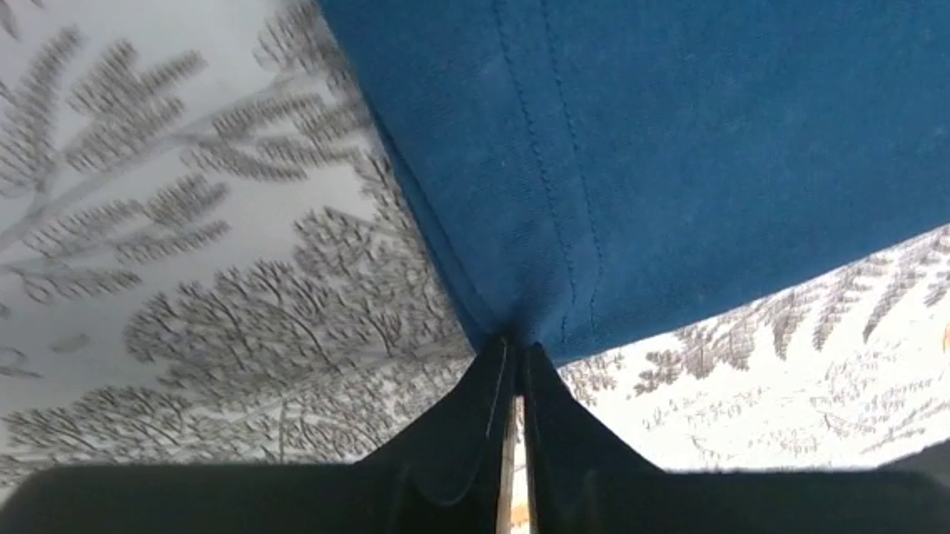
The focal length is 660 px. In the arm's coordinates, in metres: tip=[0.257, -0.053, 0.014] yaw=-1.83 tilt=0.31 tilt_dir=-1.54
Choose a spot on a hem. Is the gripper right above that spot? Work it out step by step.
Hem: at (518, 317)
Going straight down, the gripper lands at: (510, 339)
Error right in the image ≈ 0.001 m
Error up in the image ≈ 0.011 m
Image right, in the arm's axes = (cos(yaw), sin(yaw)) = (cos(-1.83), sin(-1.83)) = (-0.256, -0.967)
Image up, in the arm's axes = (-sin(yaw), cos(yaw)) = (0.967, -0.256)
Move = error right * image right + error up * image up = 0.001 * (-0.256, -0.967) + 0.011 * (0.967, -0.256) = (0.010, -0.004) m
New position = tip + move = (0.257, -0.053) + (0.010, -0.004) = (0.267, -0.057) m
Length of the move = sqrt(0.010^2 + (-0.004)^2) = 0.011 m
Lined up (within 0.02 m)? 0.011 < 0.02, so yes
